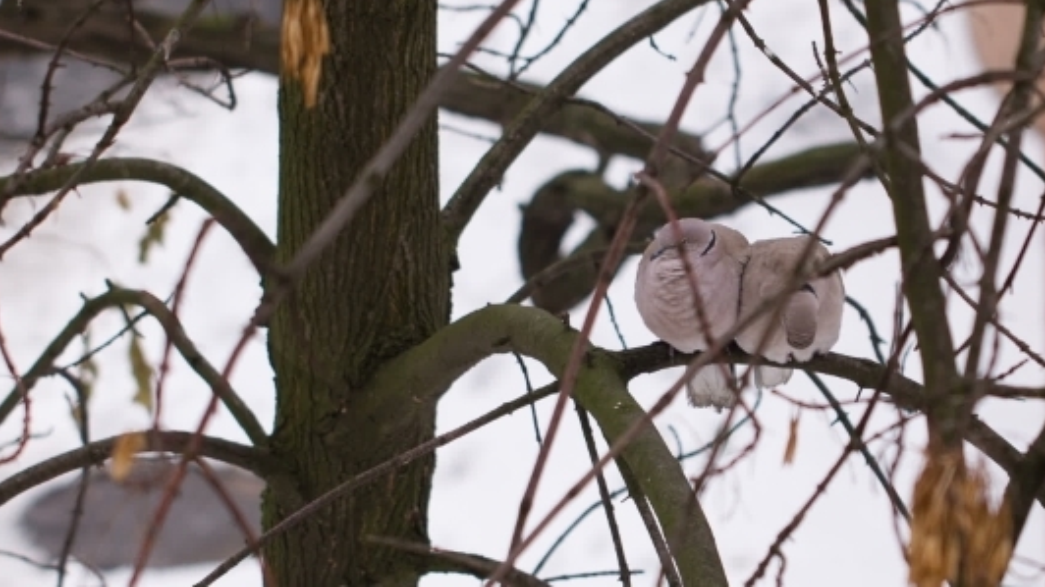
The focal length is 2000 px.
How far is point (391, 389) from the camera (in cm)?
248.5
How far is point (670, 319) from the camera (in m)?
2.033
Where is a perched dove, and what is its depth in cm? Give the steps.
Pixel: (680, 303)
Opposite edges: (686, 218), (704, 405)
Span in pixels = √((704 - 686)² + (405 - 218)²) = 188 px
Real span ≈ 19.0 cm
Distance = focal length × real span / span in pixels = 2000 × 19.0 / 188 = 202.1 cm
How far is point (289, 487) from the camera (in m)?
2.581
